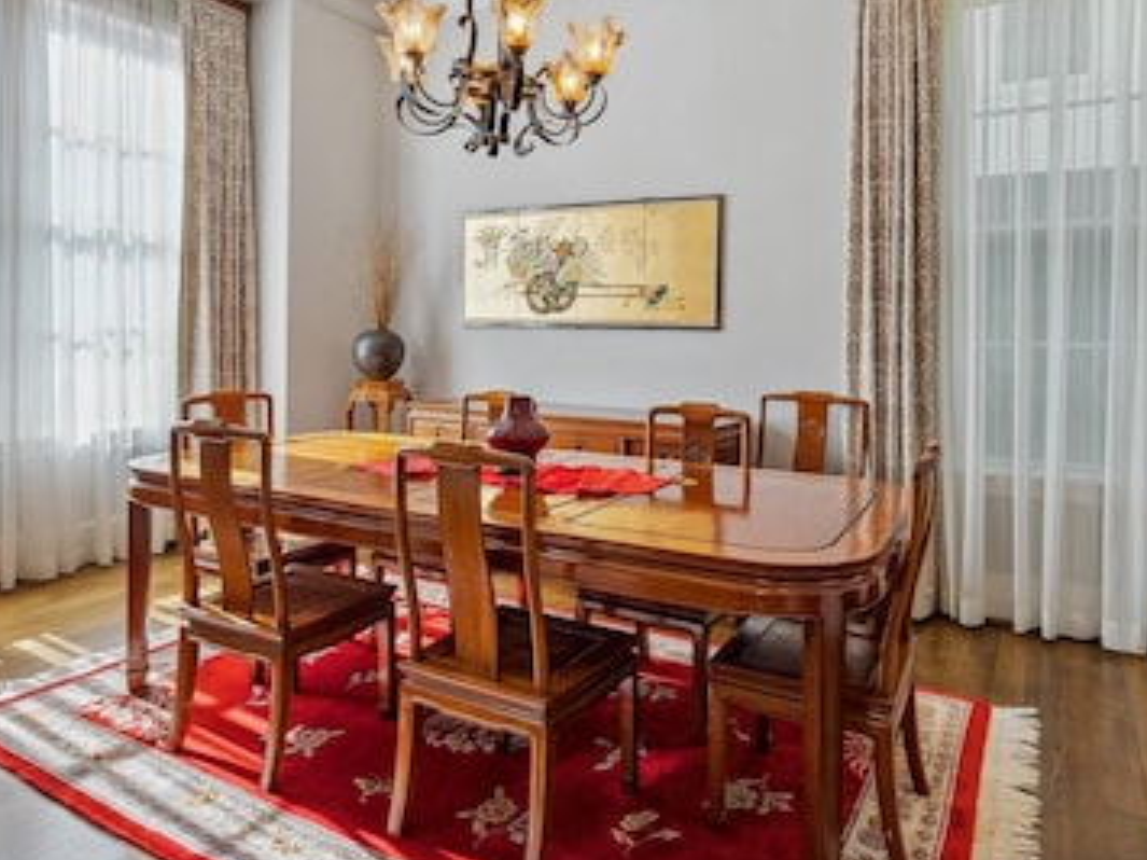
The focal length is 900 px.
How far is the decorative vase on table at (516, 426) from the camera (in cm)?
267.2
